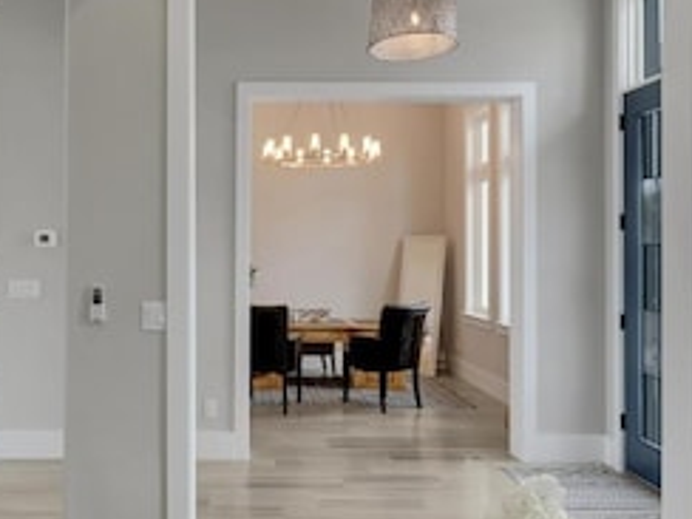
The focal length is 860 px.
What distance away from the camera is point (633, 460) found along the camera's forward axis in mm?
5581

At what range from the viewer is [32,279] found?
5671 millimetres

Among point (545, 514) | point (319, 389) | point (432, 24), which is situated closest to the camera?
point (545, 514)

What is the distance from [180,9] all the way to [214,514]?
8.40 ft

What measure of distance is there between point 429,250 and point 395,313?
94.0 inches

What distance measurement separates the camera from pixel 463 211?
9202 mm

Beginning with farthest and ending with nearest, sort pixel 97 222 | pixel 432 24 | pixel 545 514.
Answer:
1. pixel 432 24
2. pixel 97 222
3. pixel 545 514

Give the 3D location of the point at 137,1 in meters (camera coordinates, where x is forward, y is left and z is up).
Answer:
(3.42, 0.86, 1.06)

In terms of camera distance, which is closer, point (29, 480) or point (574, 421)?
point (29, 480)

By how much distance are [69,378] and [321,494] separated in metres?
1.97

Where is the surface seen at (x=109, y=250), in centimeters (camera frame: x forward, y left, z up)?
(343, 98, 4)

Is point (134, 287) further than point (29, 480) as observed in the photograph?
No

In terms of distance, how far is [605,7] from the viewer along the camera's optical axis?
19.3ft

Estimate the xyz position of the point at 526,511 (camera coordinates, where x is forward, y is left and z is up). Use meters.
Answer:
(1.54, -0.30, -0.43)

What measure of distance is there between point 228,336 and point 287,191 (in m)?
4.18

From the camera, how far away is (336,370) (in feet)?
30.4

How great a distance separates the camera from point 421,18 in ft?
15.0

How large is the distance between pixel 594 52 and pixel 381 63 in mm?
1390

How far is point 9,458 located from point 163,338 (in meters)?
2.73

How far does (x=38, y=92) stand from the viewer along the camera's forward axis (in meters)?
5.61

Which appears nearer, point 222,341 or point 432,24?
point 432,24

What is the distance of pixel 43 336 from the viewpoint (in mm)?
5669

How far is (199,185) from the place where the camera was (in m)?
5.70
